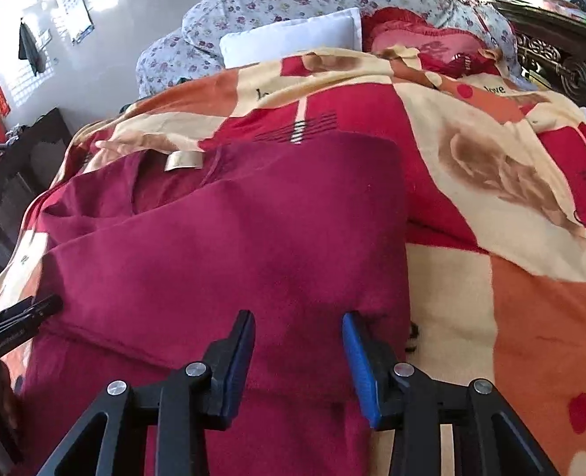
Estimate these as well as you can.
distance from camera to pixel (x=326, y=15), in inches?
about 22.3 in

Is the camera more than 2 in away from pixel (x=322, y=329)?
yes

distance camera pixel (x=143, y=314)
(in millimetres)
about 162 mm

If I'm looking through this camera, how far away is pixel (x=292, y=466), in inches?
about 3.9 in

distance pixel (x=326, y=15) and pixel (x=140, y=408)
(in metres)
about 0.852 m

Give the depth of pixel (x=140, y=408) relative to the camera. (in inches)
about 2.3 in

